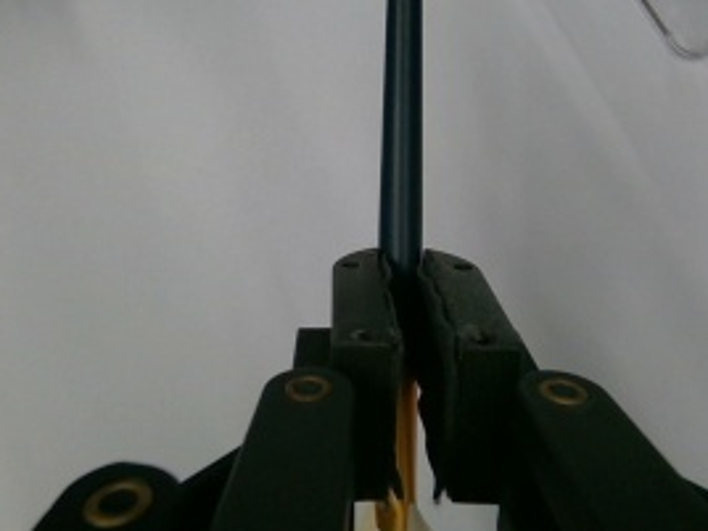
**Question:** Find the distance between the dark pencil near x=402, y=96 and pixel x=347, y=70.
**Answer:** That's roughly 12.1 cm.

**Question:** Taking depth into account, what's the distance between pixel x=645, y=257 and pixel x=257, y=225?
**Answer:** Close to 13.1 cm.

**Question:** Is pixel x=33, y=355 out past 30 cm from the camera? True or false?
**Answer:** False.

